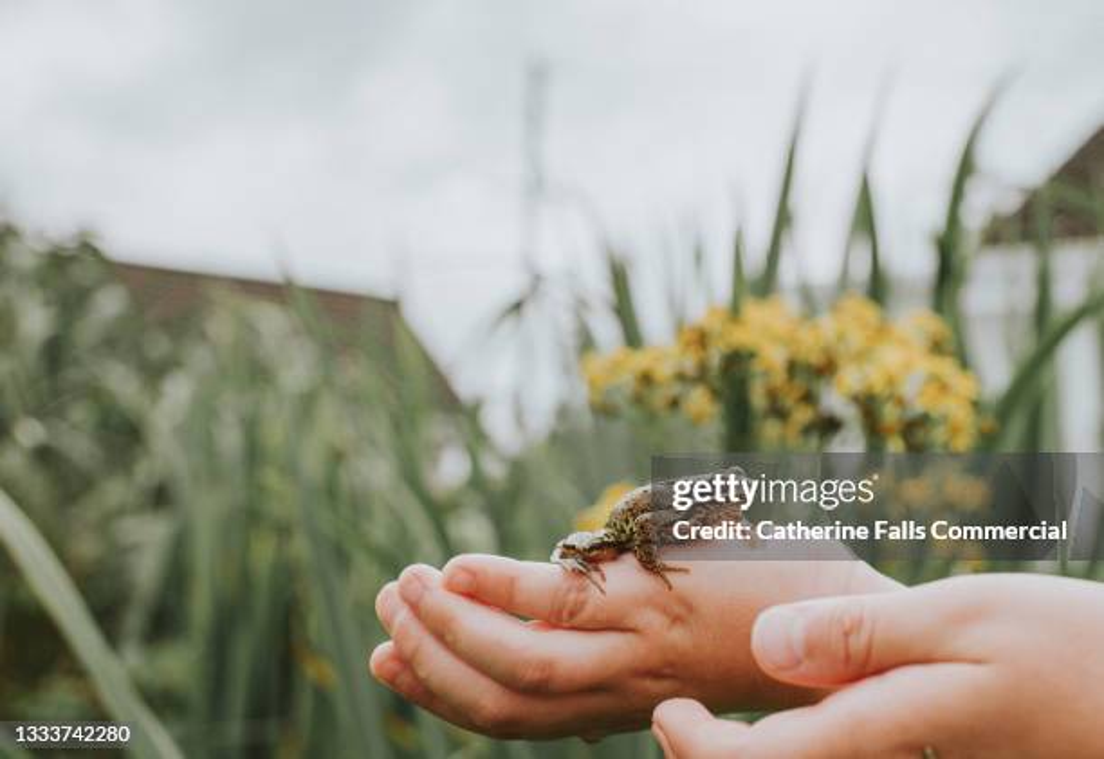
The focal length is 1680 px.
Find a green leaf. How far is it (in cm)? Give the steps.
Location: (955, 235)
Edges: (958, 357), (998, 83)
Size in the image = sqrt((998 - 958)**2 + (357 - 83)**2) = 277 px
Real size ~ 17.0 cm
Distance from the camera = focal length * real size / size in the image = 1680 * 17.0 / 277 = 103.1 cm
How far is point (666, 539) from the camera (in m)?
0.629
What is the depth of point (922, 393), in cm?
95.4
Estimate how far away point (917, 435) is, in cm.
96.3
